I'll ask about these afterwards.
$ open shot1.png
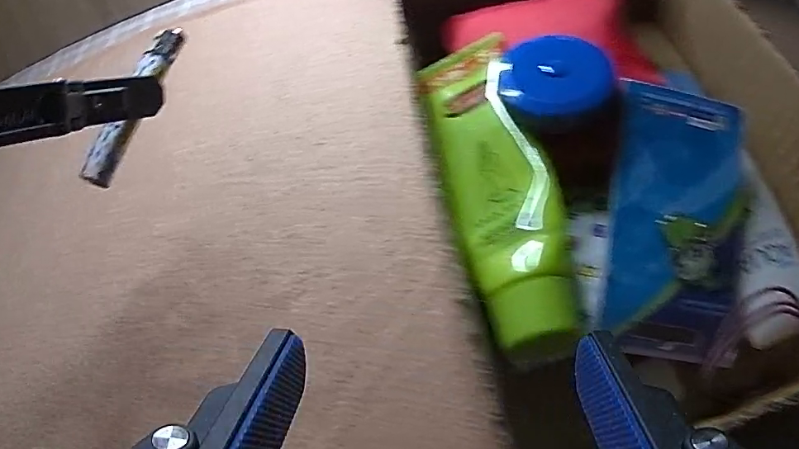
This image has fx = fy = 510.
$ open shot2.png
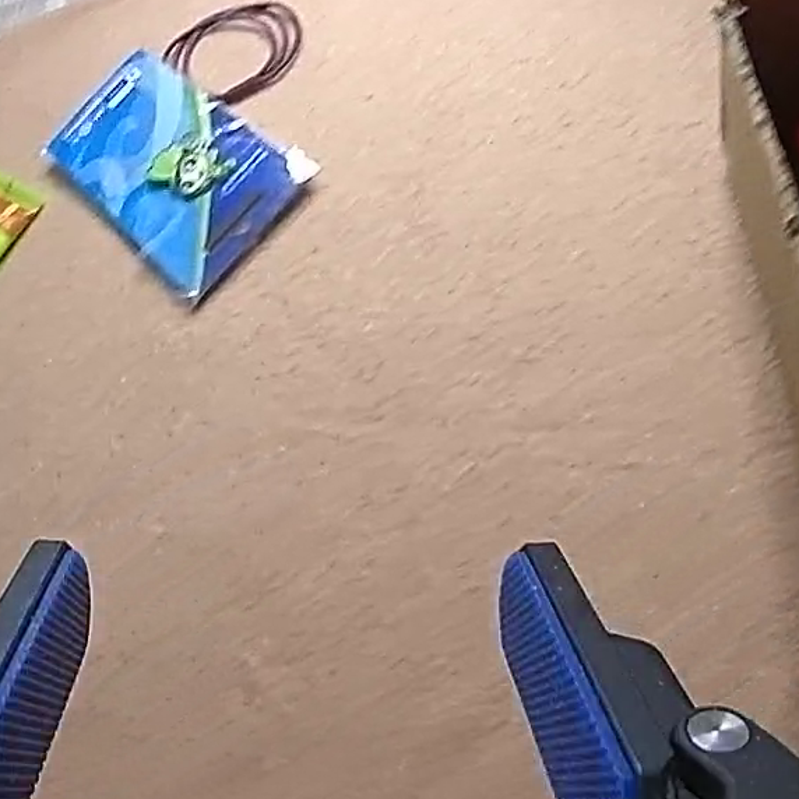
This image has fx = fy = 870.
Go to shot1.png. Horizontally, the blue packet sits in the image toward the right.
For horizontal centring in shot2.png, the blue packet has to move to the right.
